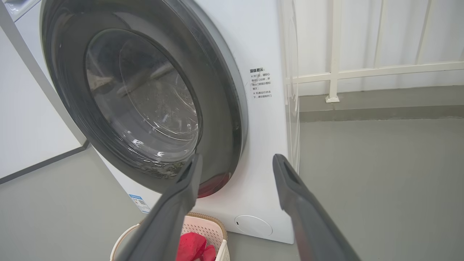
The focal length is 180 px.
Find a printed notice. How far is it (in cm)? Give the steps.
Pixel: (261, 92)
Edges: (259, 68), (261, 98)
Size in the image = √((261 - 259)² + (98 - 68)²) = 30 px
Physical size ≈ 4.4 cm
Distance = focal length × physical size / size in the image = 180 × 4.4 / 30 = 26.4 cm
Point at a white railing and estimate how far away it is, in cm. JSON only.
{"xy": [332, 76], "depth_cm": 91.5}
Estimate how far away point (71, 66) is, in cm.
35.6
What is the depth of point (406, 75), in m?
0.892
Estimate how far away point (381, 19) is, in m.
0.770
